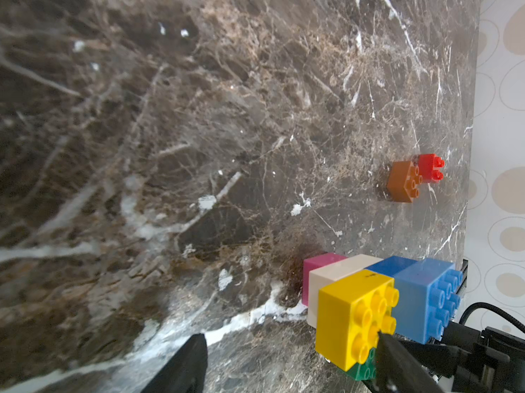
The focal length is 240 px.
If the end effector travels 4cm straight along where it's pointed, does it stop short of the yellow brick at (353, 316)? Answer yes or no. No
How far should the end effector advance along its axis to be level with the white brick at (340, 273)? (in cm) I'd say 4.9cm.
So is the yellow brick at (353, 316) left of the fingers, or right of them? Pretty sure it's right.
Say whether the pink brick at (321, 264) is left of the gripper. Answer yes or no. No
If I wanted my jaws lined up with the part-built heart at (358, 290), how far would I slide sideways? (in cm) Around 3.4cm right.
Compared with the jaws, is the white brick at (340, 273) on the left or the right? Should be right.
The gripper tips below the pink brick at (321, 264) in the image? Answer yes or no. Yes.
